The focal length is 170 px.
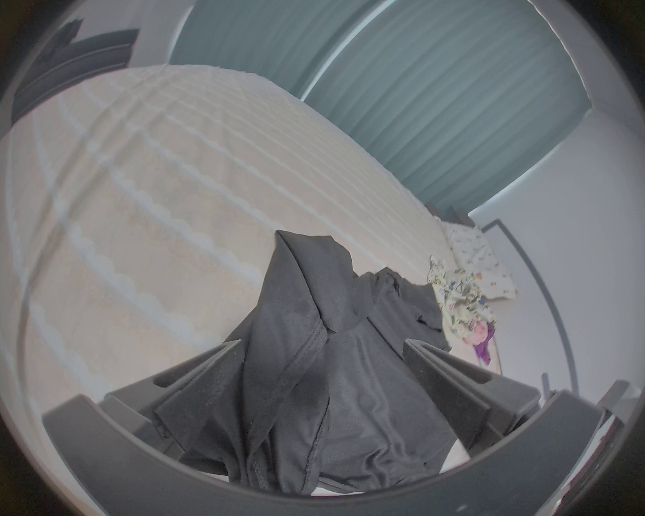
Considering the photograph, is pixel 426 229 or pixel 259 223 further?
pixel 426 229

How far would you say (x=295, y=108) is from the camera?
635 mm

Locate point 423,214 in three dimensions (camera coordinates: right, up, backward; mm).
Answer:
(616, 262, -952)

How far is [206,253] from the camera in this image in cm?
15.0

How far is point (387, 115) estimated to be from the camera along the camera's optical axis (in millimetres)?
1026

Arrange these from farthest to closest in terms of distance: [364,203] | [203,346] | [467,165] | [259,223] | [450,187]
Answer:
1. [450,187]
2. [467,165]
3. [364,203]
4. [259,223]
5. [203,346]

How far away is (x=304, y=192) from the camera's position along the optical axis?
0.301 meters

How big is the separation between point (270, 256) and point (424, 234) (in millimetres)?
743

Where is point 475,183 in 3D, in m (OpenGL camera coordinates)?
(1.414, 0.683, -1.201)

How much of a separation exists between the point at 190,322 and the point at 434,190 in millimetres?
1817

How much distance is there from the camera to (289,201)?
0.262 metres

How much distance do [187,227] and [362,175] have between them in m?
0.591

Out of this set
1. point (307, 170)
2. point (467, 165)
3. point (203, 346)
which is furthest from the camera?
point (467, 165)

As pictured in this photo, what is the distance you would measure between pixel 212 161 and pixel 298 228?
16.5 centimetres

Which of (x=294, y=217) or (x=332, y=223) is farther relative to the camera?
(x=332, y=223)

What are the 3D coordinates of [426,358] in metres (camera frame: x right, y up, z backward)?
(0.050, -0.048, -0.069)

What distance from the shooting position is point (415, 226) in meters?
0.676

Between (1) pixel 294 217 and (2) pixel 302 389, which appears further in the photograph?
(1) pixel 294 217

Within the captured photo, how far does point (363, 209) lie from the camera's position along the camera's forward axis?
16.42 inches

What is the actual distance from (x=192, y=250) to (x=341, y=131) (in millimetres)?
1081

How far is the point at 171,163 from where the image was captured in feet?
0.539

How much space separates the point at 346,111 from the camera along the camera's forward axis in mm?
1074

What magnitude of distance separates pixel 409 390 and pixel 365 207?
0.399 meters
